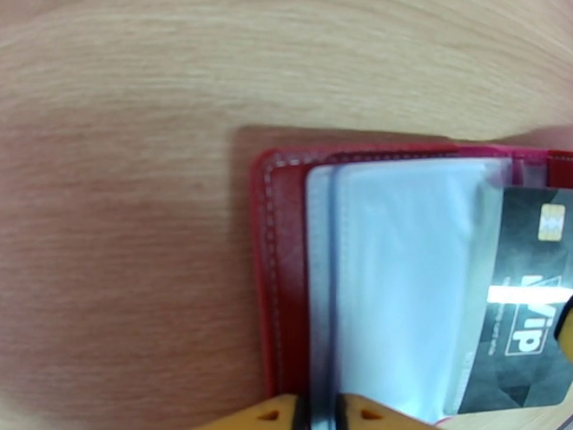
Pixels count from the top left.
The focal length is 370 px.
Horizontal side of the fingertips where the black card appears: right
best vertical move in the frame to get away from the black card: down
For the red card holder at <279, 173> to get to the black card, it must be dragged across the image to the right.
best vertical move in the frame to get away from the red card holder at <279, 173>: down
